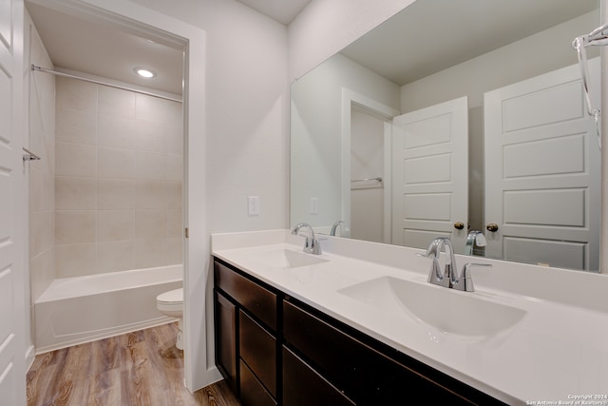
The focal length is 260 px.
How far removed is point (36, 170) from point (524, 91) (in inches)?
115

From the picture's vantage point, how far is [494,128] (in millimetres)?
888

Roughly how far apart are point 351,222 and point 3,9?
163 centimetres

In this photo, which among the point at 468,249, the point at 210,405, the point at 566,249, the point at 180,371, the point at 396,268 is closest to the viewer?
the point at 566,249

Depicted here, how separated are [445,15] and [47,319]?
10.1 feet

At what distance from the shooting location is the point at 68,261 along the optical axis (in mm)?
2410

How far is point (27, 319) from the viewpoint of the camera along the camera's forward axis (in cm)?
172

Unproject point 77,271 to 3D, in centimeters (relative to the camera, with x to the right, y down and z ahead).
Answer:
(-216, 65, 244)

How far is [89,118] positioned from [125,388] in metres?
2.40

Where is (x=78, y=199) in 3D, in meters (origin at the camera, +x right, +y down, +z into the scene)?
(-2.16, -0.04, 2.46)

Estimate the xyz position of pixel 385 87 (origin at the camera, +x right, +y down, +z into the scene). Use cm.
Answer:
(39, -55, 123)

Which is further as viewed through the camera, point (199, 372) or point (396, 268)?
point (199, 372)

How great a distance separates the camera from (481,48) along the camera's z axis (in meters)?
0.93

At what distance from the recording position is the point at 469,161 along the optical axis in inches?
37.8

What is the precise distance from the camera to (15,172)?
100cm

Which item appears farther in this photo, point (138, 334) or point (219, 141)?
point (138, 334)

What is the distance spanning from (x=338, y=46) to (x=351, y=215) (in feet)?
3.17

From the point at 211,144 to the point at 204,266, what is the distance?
2.38ft

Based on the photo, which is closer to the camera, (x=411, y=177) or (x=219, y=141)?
(x=411, y=177)

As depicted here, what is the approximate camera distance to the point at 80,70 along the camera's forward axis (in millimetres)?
2396

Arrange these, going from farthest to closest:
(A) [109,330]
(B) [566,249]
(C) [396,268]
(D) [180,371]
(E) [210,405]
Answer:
(A) [109,330] → (D) [180,371] → (E) [210,405] → (C) [396,268] → (B) [566,249]

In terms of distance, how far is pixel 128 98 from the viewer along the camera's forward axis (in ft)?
8.86

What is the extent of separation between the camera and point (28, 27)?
5.53 feet
